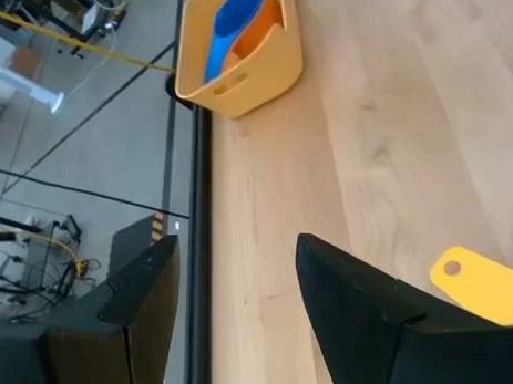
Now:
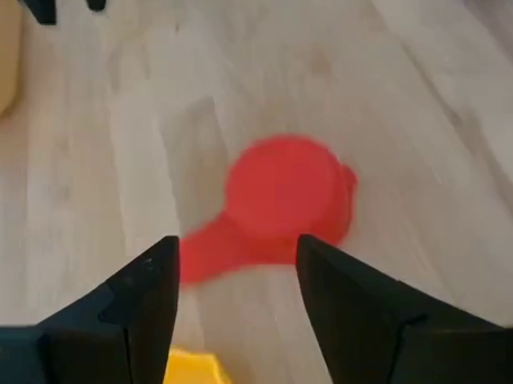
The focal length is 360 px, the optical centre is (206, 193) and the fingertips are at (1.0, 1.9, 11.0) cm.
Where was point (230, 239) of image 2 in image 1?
out of view
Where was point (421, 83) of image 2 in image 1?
out of view
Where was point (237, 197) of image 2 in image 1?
out of view
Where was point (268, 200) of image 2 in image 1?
out of view
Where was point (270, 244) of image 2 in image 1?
out of view
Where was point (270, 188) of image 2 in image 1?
out of view
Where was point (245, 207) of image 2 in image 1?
out of view
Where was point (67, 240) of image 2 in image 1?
[394, 197]
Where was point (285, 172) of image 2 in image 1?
out of view
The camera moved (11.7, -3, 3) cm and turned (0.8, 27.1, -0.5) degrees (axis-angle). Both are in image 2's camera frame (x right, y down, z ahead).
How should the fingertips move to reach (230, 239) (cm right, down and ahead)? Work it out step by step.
In image 1: out of view, so can't triangulate
Depth ≈ 24.0 cm
Right of the camera = (x − centre x) × depth / focal length = (230 − 206) × 24.0 / 360 = 1.6 cm
Down from the camera = (y − centre y) × depth / focal length = (239 − 193) × 24.0 / 360 = 3.1 cm
Offset = (right, down, depth) − fingertips = (1.6, 3.1, 24.0) − (1.0, 1.9, 11.0) = (0.6, 1.2, 13.0) cm
Is that point where the fingertips would close? no
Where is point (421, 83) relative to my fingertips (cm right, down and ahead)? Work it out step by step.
In image 1: out of view, so can't triangulate
Depth ≈ 23.4 cm
Right of the camera = (x − centre x) × depth / focal length = (421 − 206) × 23.4 / 360 = 14.0 cm
Down from the camera = (y − centre y) × depth / focal length = (83 − 193) × 23.4 / 360 = -7.2 cm
Offset = (right, down, depth) − fingertips = (14.0, -7.2, 23.4) − (1.0, 1.9, 11.0) = (13.0, -9.1, 12.4) cm
Is that point where the fingertips would close? no
